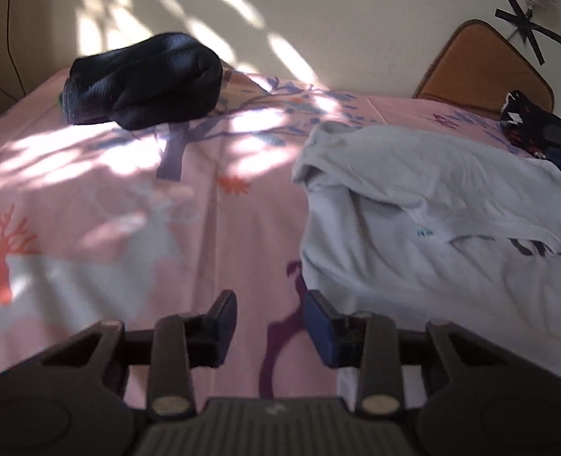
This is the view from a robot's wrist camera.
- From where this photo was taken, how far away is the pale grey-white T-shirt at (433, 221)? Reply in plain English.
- The pale grey-white T-shirt at (433, 221) sits about 0.282 meters away.
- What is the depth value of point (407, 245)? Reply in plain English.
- Roughly 0.272 meters from the viewpoint.
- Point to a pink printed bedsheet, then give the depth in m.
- (75, 198), 0.261 meters
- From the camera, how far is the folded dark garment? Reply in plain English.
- It's 0.355 meters away.
